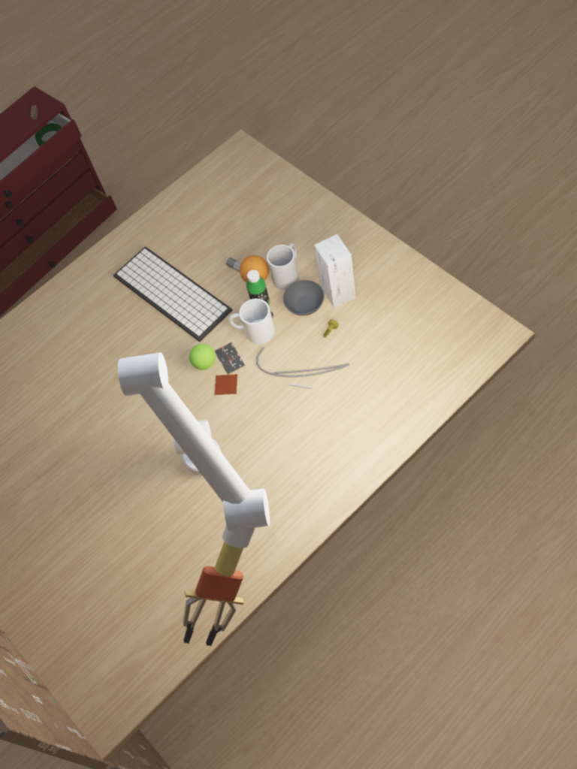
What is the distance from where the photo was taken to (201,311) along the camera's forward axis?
239.5cm

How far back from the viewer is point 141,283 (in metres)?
2.469

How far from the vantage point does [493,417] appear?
9.941 ft

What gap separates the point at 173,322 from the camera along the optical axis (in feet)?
7.888

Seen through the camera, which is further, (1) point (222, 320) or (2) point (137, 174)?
(2) point (137, 174)

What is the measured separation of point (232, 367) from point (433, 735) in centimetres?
124.3

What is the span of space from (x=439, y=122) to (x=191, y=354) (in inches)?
78.66

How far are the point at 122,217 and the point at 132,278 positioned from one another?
4.309 feet

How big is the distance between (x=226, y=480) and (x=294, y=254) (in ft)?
3.058

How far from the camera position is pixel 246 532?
169.6 centimetres

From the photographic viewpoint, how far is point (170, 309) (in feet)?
7.914

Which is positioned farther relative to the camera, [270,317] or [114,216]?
[114,216]

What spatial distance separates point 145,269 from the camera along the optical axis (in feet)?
8.186

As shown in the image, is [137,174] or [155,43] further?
[155,43]

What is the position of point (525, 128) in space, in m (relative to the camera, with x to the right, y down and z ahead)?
(0.990, -1.072, 3.652)

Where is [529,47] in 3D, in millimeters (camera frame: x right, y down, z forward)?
(1068, -1494, 3876)

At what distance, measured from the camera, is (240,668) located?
8.950 feet
